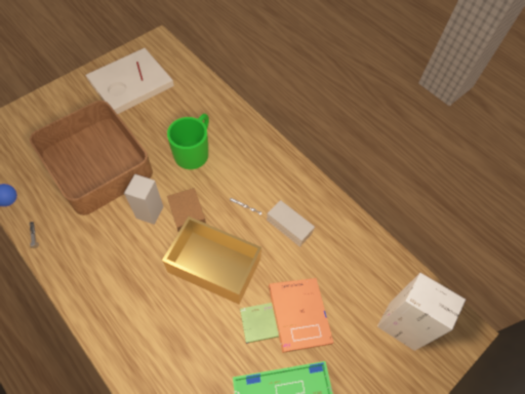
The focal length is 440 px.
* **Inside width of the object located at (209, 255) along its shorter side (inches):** 3.0 inches
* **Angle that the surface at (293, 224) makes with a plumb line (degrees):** 90 degrees
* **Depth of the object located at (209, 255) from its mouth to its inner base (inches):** 2.0 inches
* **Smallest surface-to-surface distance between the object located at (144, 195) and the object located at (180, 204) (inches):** 0.4 inches
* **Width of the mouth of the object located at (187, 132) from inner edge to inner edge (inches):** 2.4 inches
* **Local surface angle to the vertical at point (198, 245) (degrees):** 90 degrees
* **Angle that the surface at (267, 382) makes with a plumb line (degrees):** 89 degrees
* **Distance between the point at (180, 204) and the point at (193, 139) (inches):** 5.8 inches
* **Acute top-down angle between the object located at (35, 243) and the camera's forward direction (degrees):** 23 degrees
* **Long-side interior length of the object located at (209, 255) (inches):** 4.8 inches
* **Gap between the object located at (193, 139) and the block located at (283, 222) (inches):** 6.4 inches
